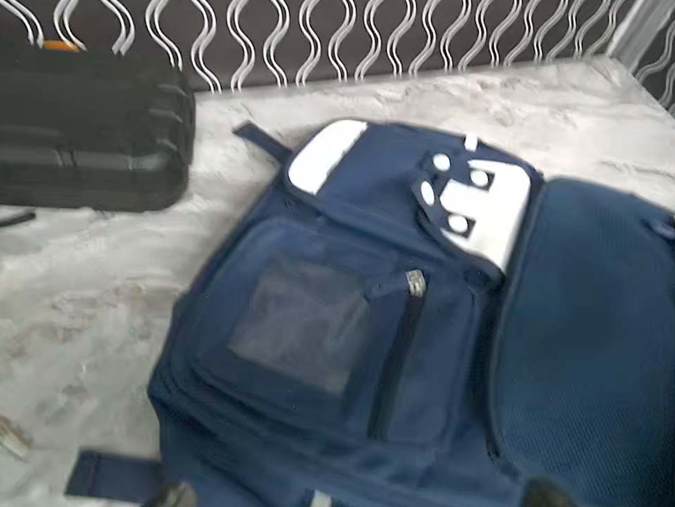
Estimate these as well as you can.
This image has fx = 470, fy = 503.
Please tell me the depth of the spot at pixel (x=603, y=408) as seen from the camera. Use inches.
9.9
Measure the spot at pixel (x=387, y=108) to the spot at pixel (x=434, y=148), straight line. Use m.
0.209
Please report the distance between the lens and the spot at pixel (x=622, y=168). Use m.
0.584
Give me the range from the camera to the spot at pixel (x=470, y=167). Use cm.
38.5
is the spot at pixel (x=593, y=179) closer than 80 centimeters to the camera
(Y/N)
Y
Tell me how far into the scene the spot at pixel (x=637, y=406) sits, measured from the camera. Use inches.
9.8
